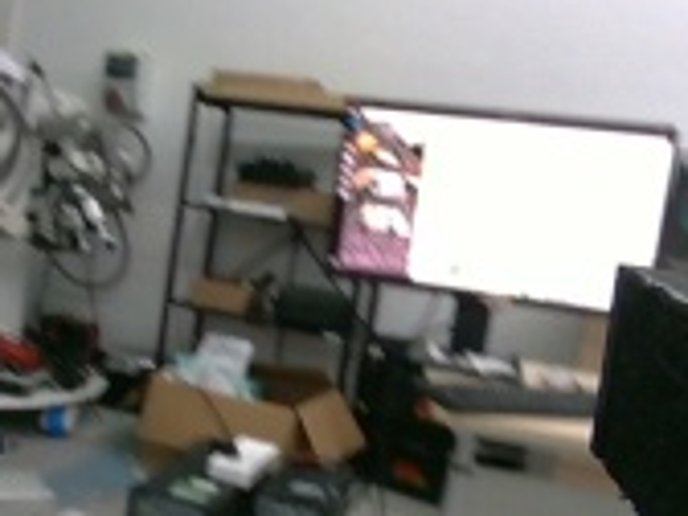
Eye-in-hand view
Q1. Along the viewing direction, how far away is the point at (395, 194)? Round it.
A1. 1.84 m

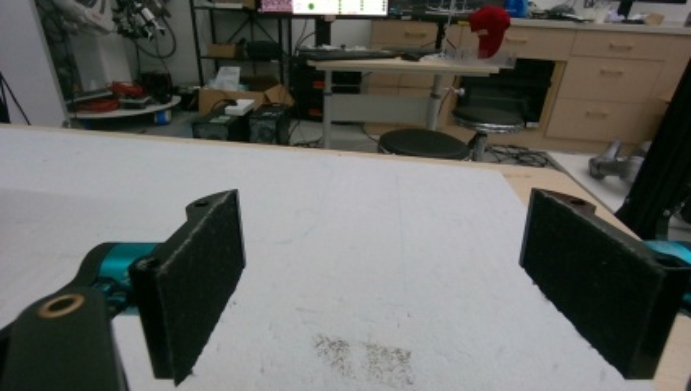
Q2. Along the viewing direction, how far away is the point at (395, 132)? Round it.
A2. 1.34 m

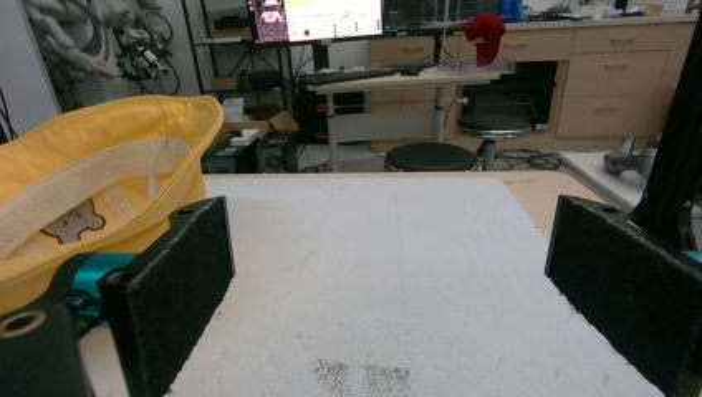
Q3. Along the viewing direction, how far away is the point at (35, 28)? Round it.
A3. 2.14 m

